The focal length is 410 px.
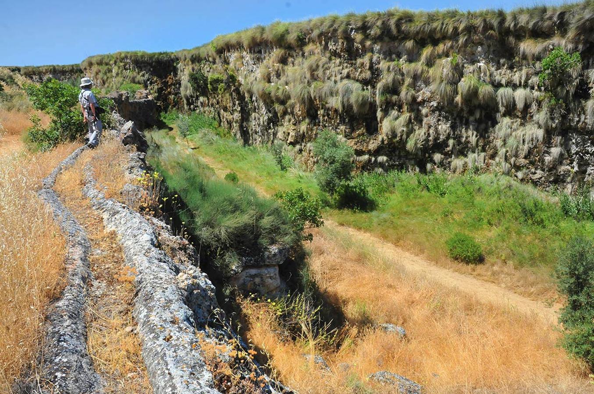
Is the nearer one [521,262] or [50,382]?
[50,382]

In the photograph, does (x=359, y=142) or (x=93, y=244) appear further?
(x=359, y=142)

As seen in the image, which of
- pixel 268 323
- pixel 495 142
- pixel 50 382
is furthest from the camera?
pixel 495 142

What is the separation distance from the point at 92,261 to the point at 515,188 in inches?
517

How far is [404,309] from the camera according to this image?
8.51 meters

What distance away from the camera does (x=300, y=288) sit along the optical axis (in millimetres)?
7305

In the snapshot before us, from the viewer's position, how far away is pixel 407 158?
1588 cm

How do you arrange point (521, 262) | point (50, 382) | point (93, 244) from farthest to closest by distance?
point (521, 262)
point (93, 244)
point (50, 382)

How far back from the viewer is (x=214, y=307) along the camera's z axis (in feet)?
12.9

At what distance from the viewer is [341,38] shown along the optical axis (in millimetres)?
17172

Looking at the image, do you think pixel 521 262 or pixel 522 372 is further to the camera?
pixel 521 262

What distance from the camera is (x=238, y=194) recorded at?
7.54m

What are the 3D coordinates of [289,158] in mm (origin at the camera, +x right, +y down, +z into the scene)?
(-350, -1820, 19016)

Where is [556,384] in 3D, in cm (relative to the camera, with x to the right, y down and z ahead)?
(346, 250, 541)

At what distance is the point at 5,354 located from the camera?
2.55 meters

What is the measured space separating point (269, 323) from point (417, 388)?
2.10m

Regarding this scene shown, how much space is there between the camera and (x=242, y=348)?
3430 millimetres

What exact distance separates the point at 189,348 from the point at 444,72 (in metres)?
14.3

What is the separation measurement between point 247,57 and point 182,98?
7.67m

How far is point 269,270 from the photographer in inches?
257

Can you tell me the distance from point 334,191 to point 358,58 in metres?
5.89

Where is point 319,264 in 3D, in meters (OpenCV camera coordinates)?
(0.53, 1.61, 9.65)

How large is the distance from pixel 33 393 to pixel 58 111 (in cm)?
970
